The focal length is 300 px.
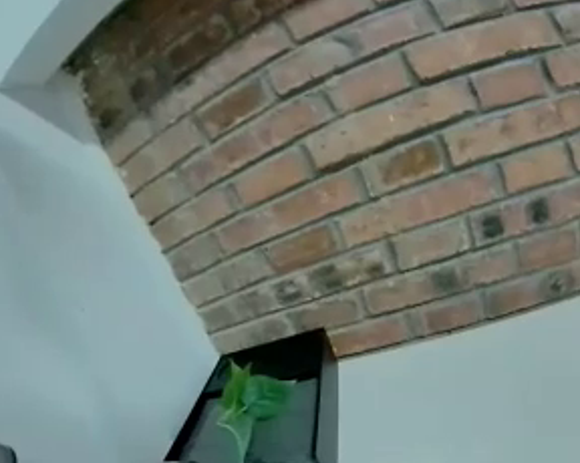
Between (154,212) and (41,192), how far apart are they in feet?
0.666

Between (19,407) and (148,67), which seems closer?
(19,407)

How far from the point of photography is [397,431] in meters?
0.356

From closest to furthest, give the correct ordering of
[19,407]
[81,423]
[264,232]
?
[19,407], [81,423], [264,232]

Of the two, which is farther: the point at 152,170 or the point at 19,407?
the point at 152,170

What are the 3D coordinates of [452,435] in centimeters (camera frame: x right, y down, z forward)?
(22.0, 24.1, 32.2)

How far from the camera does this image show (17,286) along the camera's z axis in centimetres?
28.6

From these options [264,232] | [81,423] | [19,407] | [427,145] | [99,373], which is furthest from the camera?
[264,232]

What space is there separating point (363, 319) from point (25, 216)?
559 mm

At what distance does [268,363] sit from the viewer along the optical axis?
465mm

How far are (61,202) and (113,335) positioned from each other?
22.9cm

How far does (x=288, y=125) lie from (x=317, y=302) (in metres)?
0.288

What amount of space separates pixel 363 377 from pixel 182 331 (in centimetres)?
33.6

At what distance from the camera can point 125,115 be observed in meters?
0.500

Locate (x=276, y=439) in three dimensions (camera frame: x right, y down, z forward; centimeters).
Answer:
(-0.6, 25.0, 31.5)

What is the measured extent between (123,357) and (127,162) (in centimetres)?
35.4

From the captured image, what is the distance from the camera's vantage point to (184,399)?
0.452 m

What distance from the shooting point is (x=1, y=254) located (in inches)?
11.11

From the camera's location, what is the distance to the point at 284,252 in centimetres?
51.0

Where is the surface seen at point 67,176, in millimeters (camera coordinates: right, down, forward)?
(-357, -110, 426)

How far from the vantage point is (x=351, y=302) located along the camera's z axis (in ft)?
1.679

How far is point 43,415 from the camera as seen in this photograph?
244 millimetres

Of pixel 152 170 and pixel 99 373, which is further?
pixel 152 170
